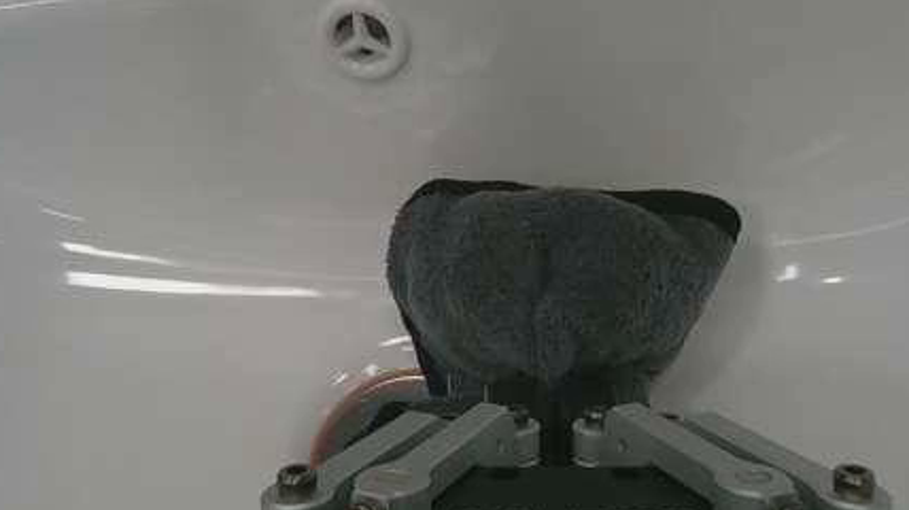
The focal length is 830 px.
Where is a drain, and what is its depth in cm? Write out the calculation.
Location: (366, 39)
Opposite edges: (329, 6), (393, 70)
Size in pixels = sqrt((393 - 329)**2 + (70 - 6)**2) = 91 px
Actual size ~ 2.7 cm
Depth = focal length * actual size / size in pixels = 830 * 2.7 / 91 = 24.6 cm
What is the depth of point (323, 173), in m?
0.286
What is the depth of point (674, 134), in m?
0.254
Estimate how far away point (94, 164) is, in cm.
28.2
